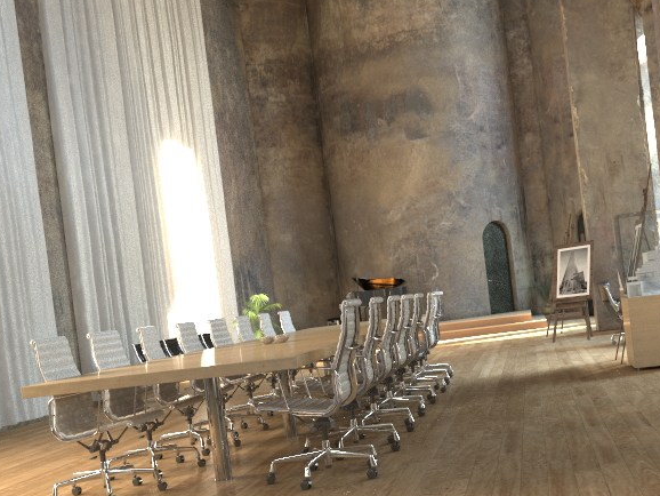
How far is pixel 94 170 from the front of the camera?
49.6 feet

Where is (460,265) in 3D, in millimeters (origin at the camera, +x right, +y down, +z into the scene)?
(3174, 453, 24684)

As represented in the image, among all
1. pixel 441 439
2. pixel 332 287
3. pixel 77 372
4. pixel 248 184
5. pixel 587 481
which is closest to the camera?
pixel 587 481

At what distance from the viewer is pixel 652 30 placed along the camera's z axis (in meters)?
18.7

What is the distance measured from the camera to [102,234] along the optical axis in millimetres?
15051

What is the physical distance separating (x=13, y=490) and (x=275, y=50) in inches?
817

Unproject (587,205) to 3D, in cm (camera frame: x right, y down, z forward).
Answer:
(444, -71, 1775)

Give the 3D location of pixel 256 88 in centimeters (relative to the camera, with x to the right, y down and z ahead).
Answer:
(-189, -402, 2603)

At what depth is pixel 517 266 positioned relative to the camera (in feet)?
83.4

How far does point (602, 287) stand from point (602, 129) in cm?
486

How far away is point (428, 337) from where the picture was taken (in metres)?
10.9

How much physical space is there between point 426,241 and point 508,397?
1584 centimetres

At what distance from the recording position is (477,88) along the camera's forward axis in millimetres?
25268

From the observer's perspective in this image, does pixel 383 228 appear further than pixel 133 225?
Yes

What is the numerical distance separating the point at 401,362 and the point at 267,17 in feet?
63.1

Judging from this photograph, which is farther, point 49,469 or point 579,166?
point 579,166

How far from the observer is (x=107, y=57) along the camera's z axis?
16.4 metres

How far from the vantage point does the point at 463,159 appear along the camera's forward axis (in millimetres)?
24907

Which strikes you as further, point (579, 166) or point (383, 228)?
point (383, 228)

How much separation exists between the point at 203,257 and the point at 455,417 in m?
12.5

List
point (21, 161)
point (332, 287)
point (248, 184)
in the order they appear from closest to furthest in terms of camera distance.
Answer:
point (21, 161) → point (248, 184) → point (332, 287)

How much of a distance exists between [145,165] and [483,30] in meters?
11.4

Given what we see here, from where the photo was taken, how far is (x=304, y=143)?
2659cm
